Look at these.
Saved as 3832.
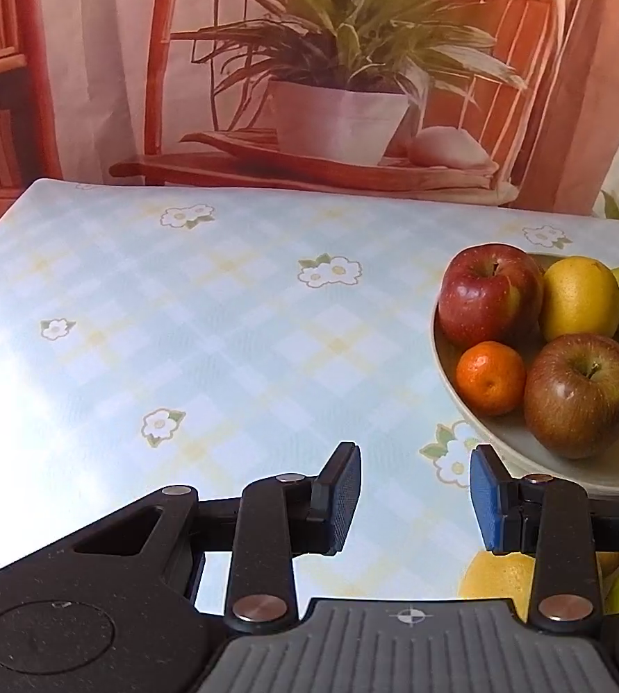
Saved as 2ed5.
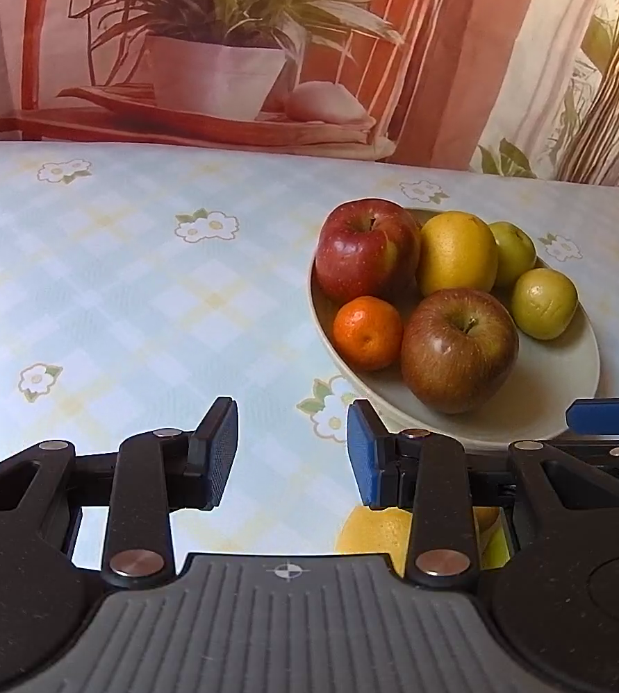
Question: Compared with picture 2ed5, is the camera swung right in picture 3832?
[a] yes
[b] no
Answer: b

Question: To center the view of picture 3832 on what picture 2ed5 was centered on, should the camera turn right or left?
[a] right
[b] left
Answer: a

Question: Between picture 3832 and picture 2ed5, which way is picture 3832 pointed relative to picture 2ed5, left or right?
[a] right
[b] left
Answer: b

